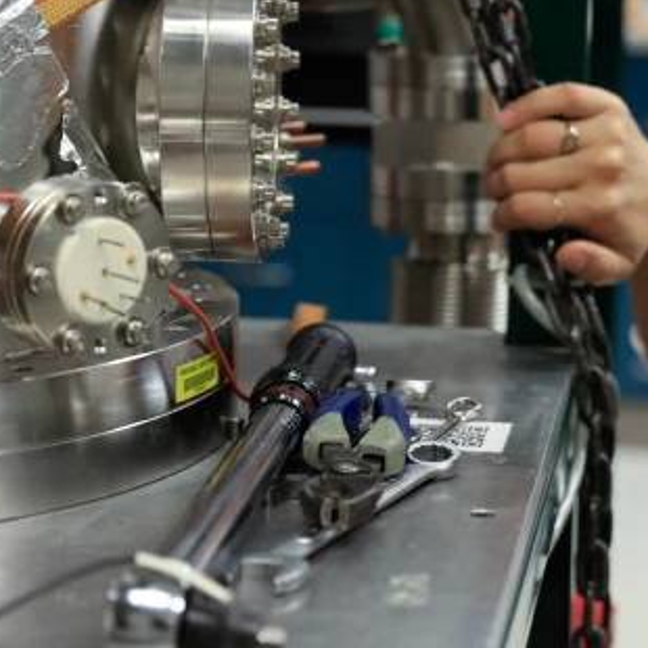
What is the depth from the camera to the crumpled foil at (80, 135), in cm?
87.5
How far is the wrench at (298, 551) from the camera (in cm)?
79.0
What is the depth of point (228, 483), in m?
0.78
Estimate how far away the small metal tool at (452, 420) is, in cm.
100.7
